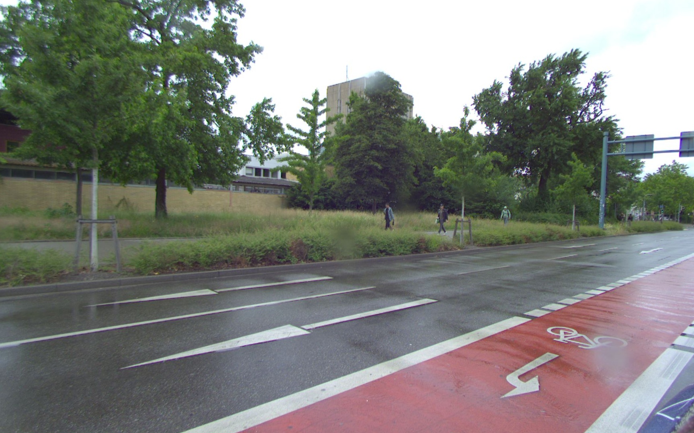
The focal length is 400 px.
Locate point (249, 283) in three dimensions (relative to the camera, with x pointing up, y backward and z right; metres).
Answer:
(-1.35, -8.30, -2.02)

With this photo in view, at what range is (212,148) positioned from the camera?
61.5 ft

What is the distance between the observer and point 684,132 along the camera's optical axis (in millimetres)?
28287

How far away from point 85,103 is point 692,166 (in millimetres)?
103442

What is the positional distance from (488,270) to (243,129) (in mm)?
15516

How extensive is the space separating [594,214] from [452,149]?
129ft

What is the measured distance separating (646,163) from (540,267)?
178 feet

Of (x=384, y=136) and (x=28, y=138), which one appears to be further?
(x=384, y=136)

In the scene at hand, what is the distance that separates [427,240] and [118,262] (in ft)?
33.4

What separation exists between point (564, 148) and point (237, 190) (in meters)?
31.8

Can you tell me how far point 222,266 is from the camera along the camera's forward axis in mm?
9562

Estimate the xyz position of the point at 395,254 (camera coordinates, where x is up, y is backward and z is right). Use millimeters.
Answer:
(-1218, -13502, 1637)

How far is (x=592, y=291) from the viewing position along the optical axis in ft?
26.4

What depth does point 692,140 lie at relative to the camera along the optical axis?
91.8 feet

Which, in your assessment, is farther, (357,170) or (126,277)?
(357,170)

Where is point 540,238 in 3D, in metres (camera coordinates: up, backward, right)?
(-1.13, -21.24, 10.33)

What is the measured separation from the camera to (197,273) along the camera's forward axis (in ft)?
28.9

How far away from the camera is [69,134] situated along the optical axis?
7464 mm

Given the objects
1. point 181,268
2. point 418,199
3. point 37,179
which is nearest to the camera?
point 181,268

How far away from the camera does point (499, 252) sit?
1602 cm

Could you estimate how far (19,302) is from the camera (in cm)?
633

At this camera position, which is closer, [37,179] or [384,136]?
[37,179]

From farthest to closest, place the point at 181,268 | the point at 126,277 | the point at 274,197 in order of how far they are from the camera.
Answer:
the point at 274,197 > the point at 181,268 > the point at 126,277
